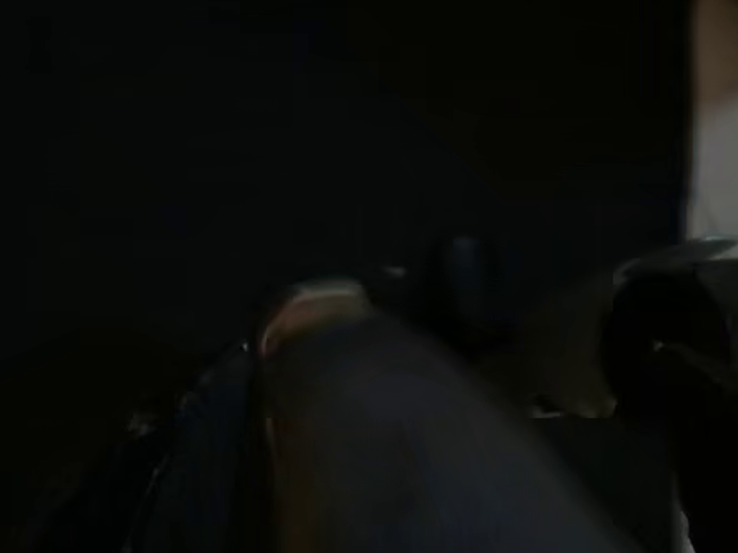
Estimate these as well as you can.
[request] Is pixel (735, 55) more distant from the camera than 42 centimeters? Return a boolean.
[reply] true
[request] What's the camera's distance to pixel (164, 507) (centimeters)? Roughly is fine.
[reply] approximately 7 centimeters
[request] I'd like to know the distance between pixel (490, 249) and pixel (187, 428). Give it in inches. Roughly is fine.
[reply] approximately 24 inches
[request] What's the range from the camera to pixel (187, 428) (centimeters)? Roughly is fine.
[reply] approximately 8 centimeters
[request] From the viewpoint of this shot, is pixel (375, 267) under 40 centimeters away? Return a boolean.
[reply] false
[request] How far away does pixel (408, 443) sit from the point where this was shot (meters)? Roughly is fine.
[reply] approximately 0.14 meters
